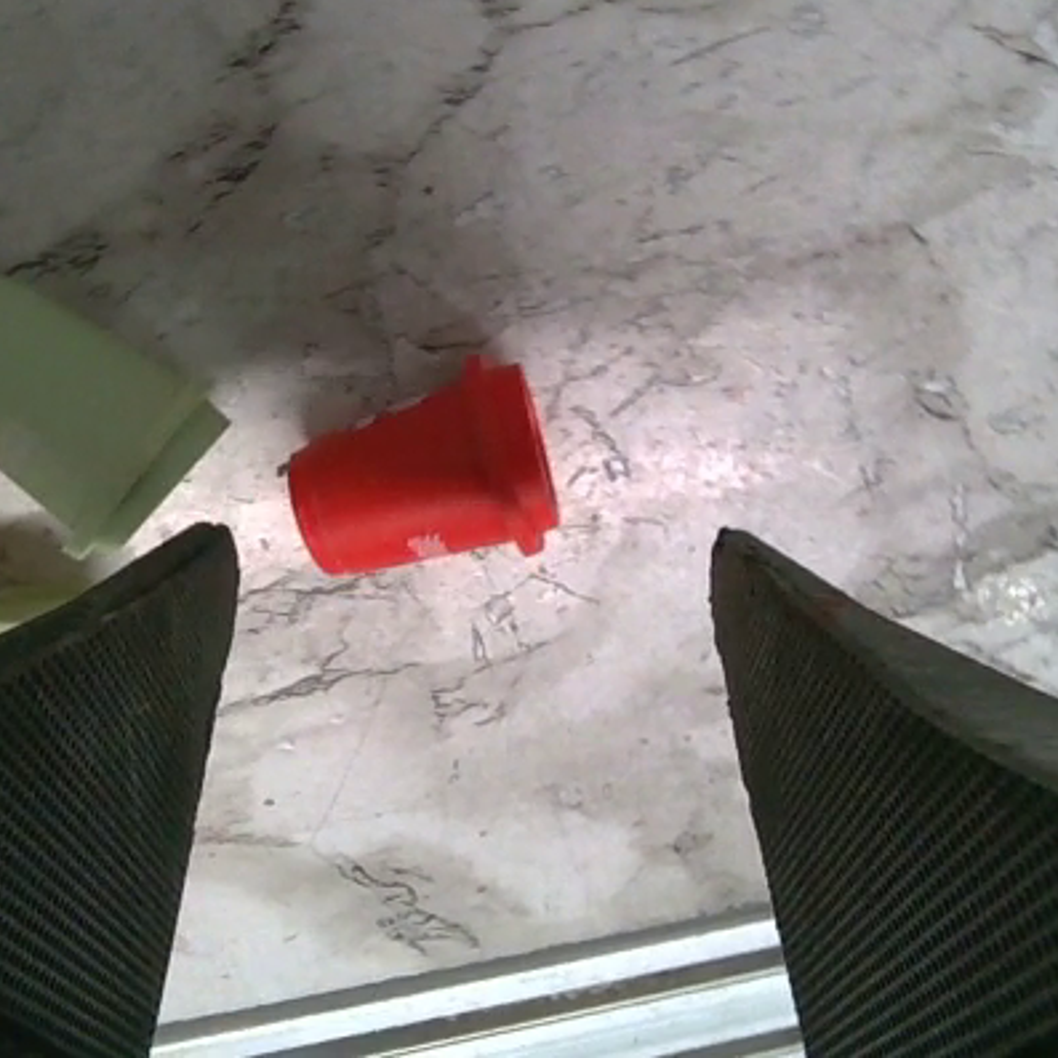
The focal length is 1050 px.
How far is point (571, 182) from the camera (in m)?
0.19
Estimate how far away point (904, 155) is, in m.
0.20
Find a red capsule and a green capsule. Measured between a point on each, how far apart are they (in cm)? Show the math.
Red capsule: at (425, 473), depth: about 17.5 cm
Green capsule: at (70, 411), depth: about 16.1 cm
Gap across the image: about 5.5 cm
Depth gap = 17.5 - 16.1 = 1.4 cm
Distance = sqrt(gap across the image^2 + depth gap^2) = sqrt(5.5^2 + 1.4^2) = 5.7 cm
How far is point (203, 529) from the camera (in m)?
0.14
